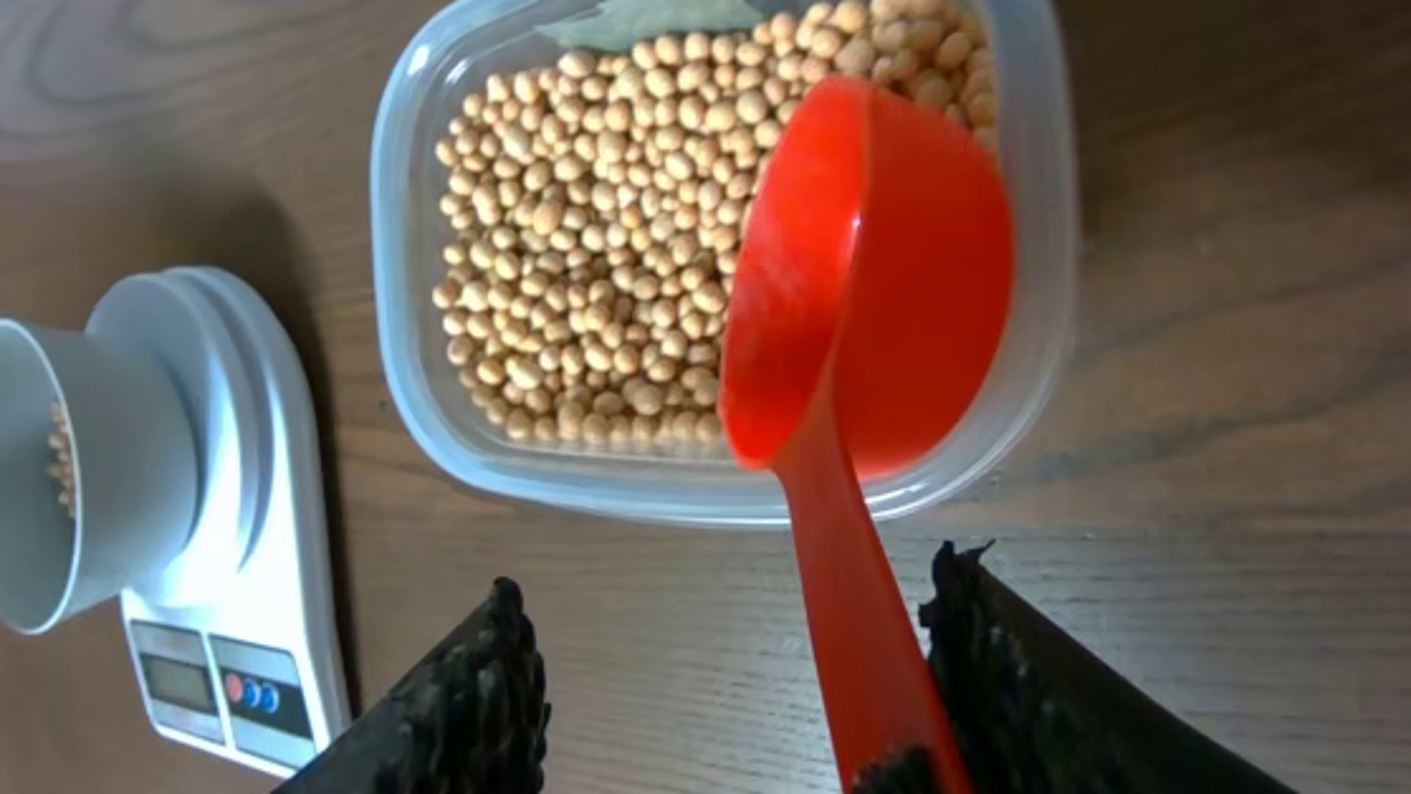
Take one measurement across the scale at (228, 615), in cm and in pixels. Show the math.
Real size ≈ 21.8 cm
Edge pixels: (187, 270), (249, 764)
Size in the image = √((249 − 187)² + (764 − 270)²) = 498 px
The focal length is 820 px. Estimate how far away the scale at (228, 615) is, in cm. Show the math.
Depth = focal length × real size ÷ size in the image = 820 × 21.8 ÷ 498 = 35.9 cm
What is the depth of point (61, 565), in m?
0.34
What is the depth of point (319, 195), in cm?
33.7
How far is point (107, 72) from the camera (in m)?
0.43
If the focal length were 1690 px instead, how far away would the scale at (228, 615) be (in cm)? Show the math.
Depth = focal length × real size ÷ size in the image = 1690 × 21.8 ÷ 498 = 74.0 cm
